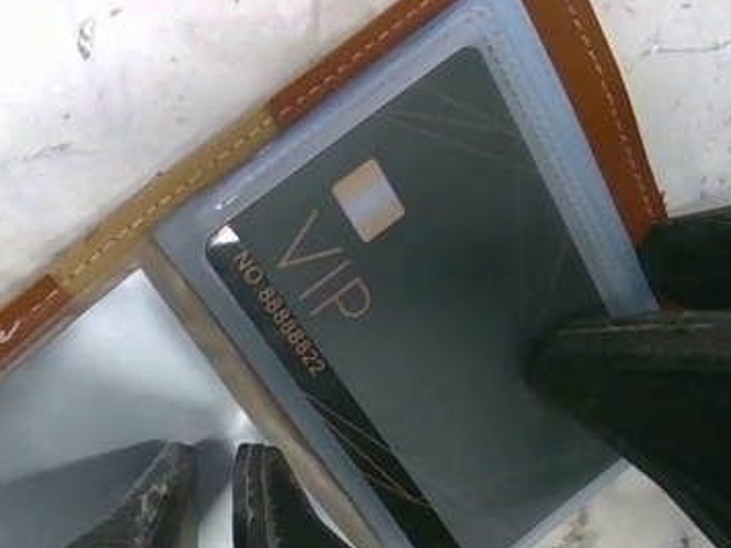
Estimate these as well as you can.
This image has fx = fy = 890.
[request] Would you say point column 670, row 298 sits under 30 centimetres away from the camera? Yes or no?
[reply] Yes
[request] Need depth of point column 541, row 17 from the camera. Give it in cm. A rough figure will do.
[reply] 17 centimetres
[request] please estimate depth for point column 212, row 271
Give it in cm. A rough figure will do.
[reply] 14 centimetres
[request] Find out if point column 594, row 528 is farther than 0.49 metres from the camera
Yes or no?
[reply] No
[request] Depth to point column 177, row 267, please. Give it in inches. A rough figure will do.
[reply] 6 inches
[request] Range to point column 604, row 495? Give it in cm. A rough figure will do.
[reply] 20 centimetres
